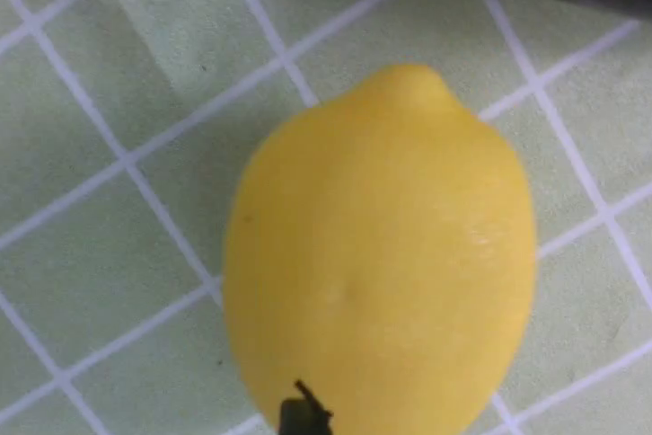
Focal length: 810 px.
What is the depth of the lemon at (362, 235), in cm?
16.8
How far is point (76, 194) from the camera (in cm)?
20.5
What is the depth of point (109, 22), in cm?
19.7
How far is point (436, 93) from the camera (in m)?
0.156
